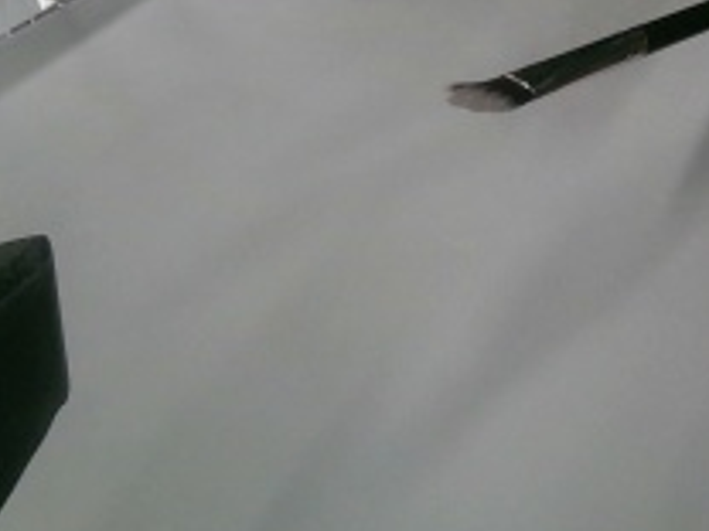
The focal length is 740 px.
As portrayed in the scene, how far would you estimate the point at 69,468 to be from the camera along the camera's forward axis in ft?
0.596

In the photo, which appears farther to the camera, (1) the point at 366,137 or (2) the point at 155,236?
(1) the point at 366,137

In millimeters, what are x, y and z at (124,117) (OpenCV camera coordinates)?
(-76, -49, 240)

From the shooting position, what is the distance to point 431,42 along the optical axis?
277mm

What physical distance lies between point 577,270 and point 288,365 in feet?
0.313

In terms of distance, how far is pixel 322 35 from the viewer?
27.2cm

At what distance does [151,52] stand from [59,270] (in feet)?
0.300

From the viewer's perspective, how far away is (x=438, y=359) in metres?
0.210

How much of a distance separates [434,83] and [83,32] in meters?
0.128

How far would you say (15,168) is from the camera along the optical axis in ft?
0.735

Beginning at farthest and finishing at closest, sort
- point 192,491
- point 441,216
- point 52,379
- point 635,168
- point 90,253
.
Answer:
point 635,168
point 441,216
point 90,253
point 192,491
point 52,379

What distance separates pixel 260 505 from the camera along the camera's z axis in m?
0.184

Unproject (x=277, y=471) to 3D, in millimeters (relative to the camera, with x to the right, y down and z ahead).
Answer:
(-19, 51, 188)

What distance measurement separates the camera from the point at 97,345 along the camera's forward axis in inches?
7.83

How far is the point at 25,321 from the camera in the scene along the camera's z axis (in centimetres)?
8.1

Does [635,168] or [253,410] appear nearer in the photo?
[253,410]

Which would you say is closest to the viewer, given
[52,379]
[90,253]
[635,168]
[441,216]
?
[52,379]

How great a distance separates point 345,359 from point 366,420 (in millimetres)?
18

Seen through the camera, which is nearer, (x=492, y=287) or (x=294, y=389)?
(x=294, y=389)

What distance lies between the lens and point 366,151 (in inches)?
9.67

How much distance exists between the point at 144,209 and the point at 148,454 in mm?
75

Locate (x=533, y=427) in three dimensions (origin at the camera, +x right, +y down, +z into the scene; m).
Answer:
(0.048, 0.043, 0.203)

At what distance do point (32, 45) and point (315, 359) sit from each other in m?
0.152
